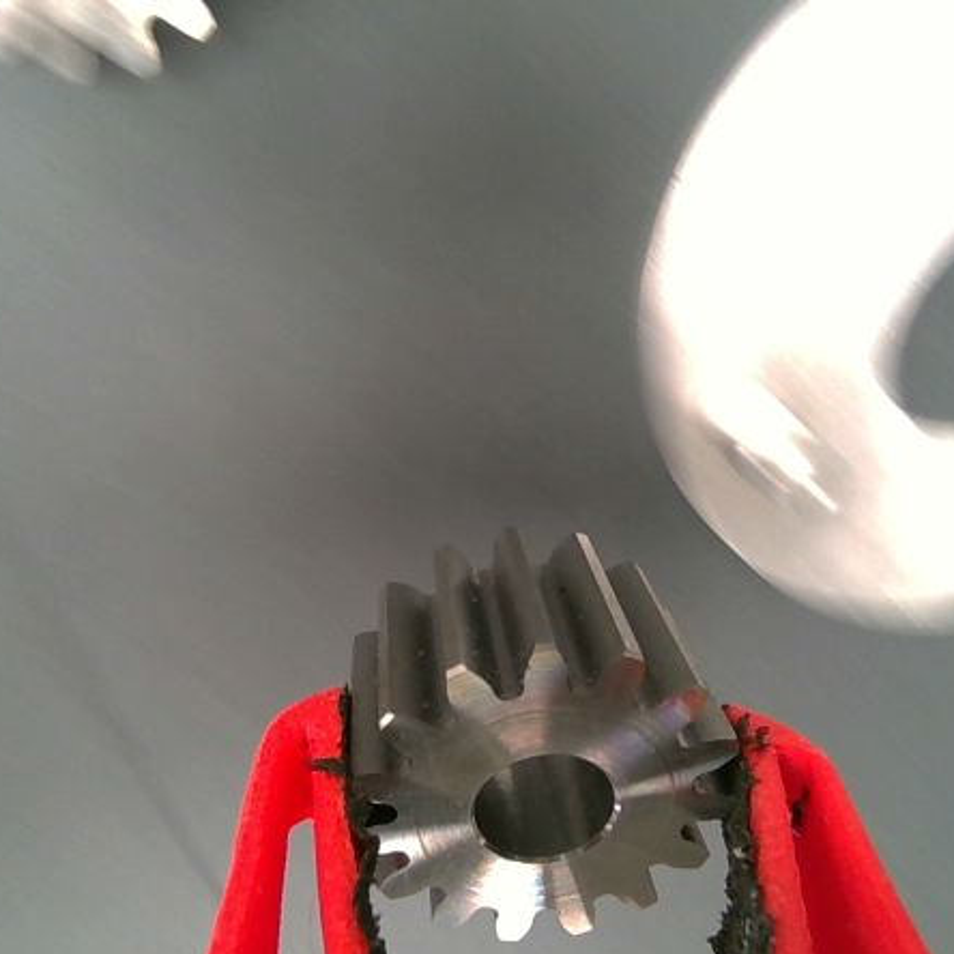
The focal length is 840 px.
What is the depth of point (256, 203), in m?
0.154
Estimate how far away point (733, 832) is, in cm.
8.1
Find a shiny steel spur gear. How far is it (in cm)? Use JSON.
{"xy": [540, 735], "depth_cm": 8.2}
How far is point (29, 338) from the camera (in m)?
0.162
